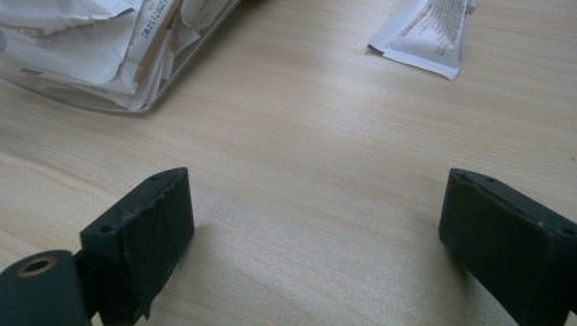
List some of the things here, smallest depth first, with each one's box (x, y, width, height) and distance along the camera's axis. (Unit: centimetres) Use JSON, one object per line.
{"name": "white paper sachet", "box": [0, 12, 136, 72], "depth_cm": 11.4}
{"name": "clear plastic tray", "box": [0, 0, 240, 113], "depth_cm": 13.2}
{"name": "white paper sachet", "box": [174, 19, 26, 37], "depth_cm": 13.6}
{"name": "white paper sachet", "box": [369, 0, 107, 80], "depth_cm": 15.9}

